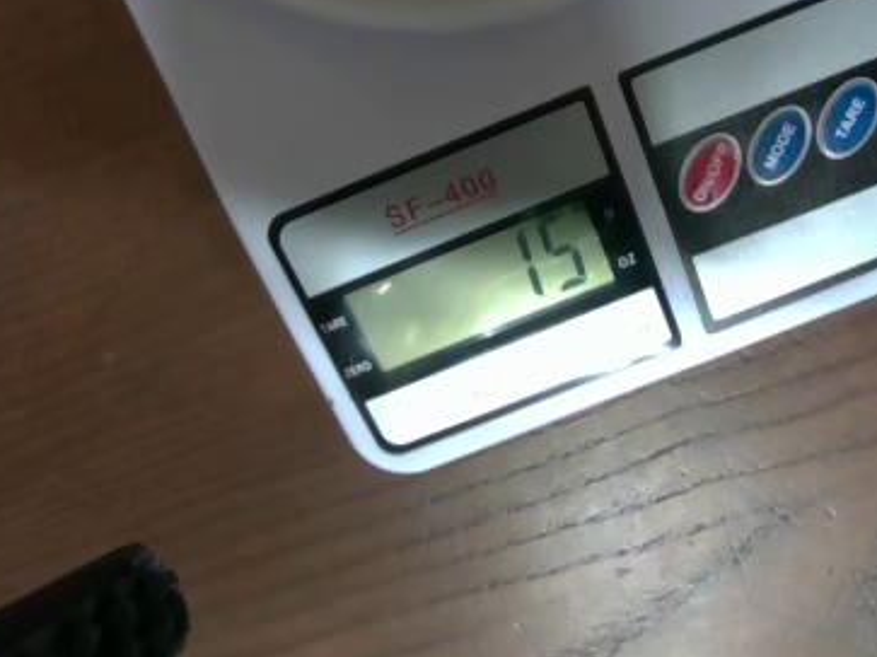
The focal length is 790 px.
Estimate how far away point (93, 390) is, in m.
0.180
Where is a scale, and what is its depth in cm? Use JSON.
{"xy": [564, 182], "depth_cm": 15.2}
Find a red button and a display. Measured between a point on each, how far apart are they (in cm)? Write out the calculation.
Red button: pixel (716, 163), depth ≈ 15.3 cm
Display: pixel (537, 264), depth ≈ 15.7 cm
Offset in the image plane ≈ 4.0 cm
Depth offset = 15.7 - 15.3 = 0.4 cm
Straight-line distance = √(offset in the image plane² + depth offset²) = √(4.0² + 0.4²) = 4.0 cm
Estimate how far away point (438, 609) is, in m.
0.194
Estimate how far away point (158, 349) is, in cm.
17.8
